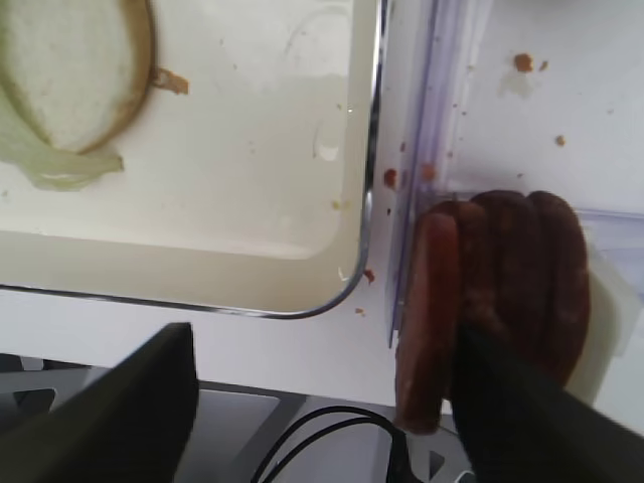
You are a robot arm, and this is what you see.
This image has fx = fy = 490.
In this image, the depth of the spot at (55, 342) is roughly 23 cm.
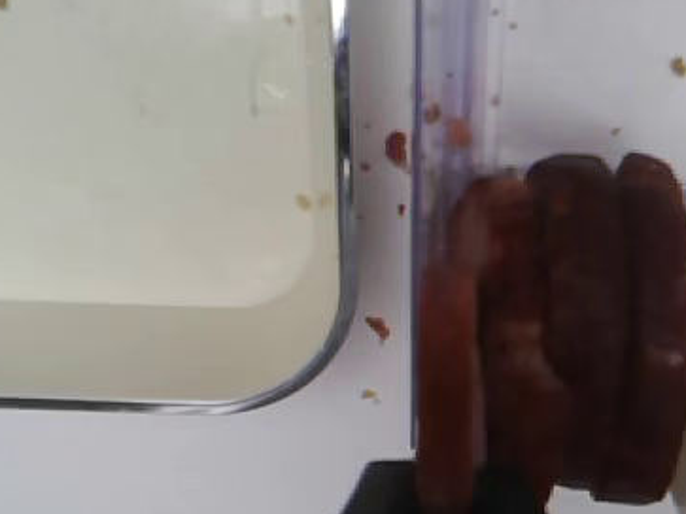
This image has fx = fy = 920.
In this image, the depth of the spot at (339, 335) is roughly 17 cm.
